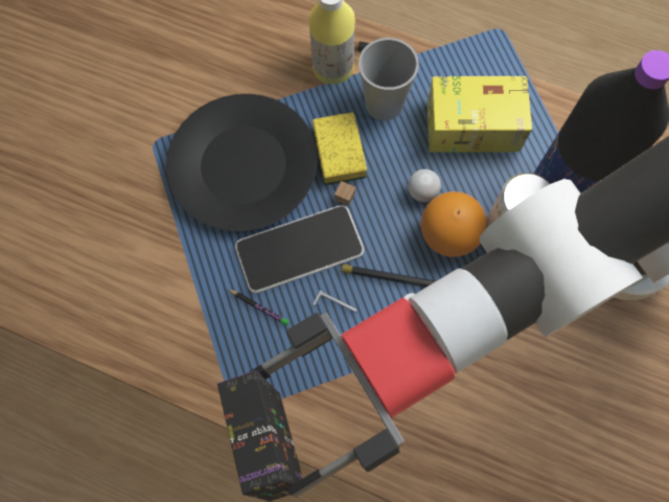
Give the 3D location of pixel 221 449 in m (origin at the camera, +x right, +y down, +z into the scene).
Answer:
(-0.238, 0.416, 1.427)

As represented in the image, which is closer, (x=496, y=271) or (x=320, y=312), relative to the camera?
(x=496, y=271)

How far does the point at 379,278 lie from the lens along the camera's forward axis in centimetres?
86.8

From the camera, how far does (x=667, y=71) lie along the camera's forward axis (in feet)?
1.990

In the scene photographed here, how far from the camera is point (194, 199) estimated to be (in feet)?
2.952

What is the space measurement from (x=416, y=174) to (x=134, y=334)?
1.355 ft

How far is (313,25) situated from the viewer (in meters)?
0.864

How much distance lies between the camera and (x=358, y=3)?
1772 millimetres

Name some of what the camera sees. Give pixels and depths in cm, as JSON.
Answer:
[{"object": "ball", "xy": [424, 185], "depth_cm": 86.9}, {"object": "box", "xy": [259, 436], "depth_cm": 47.4}, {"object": "pencil", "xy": [387, 276], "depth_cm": 86.4}, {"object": "cube", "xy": [345, 194], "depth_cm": 88.9}]

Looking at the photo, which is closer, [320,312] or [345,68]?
[320,312]

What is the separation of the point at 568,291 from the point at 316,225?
44.4 centimetres

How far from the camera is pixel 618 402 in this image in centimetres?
82.1

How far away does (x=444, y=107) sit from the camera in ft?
2.884

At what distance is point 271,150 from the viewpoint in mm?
930

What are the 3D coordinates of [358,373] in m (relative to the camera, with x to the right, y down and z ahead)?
(0.018, 0.093, 0.516)

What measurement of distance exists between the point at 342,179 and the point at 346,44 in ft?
0.574

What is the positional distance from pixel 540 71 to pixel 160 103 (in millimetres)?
1087

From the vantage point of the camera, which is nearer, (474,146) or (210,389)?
(210,389)
